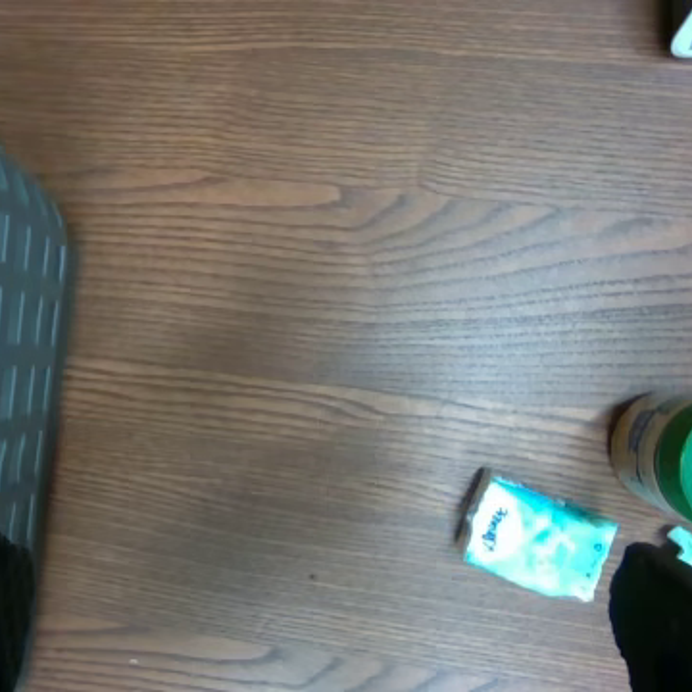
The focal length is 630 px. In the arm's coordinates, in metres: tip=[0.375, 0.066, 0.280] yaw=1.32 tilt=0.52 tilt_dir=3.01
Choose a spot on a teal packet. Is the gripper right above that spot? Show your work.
Teal packet: pixel (537, 541)
Where the gripper would land: (345, 430)
Offset right in the image: about 0.106 m
Offset up in the image: about -0.056 m
Image right, in the arm's axes = (cos(yaw), sin(yaw)) = (cos(1.32), sin(1.32)) = (0.248, 0.969)
Image up, in the arm's axes = (-sin(yaw), cos(yaw)) = (-0.969, 0.248)
Move = offset right * image right + offset up * image up = 0.106 * (0.248, 0.969) + (-0.056) * (-0.969, 0.248) = (0.081, 0.089) m
Target = tip + move = (0.375, 0.066) + (0.081, 0.089) = (0.456, 0.155) m
Length of the move = sqrt(0.081^2 + 0.089^2) = 0.120 m
Lined up (within 0.02 m)? 0.120 >= 0.02, so no
